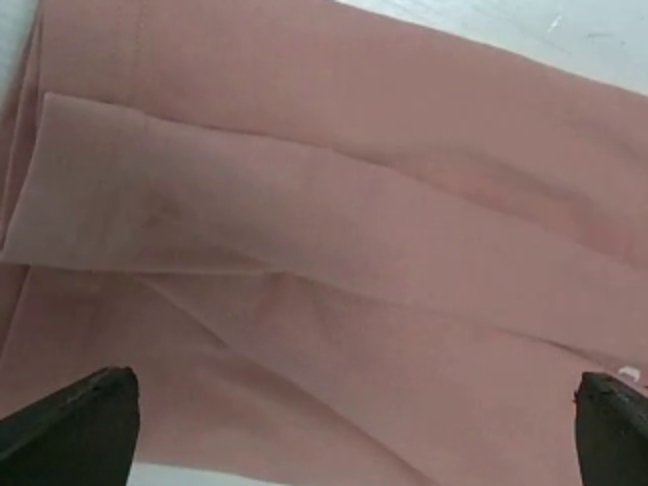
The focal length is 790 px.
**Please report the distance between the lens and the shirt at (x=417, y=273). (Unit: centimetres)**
About 29.0 centimetres from the camera.

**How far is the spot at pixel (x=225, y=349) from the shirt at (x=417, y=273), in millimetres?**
Best guess: 76 millimetres.

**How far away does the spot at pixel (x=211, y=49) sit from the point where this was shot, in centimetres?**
Approximately 25.3 centimetres.

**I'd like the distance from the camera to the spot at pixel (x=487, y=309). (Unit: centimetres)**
It's 31.1 centimetres away.

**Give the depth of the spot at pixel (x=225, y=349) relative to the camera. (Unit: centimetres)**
About 29.1 centimetres from the camera.

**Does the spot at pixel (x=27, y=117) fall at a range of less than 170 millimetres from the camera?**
no

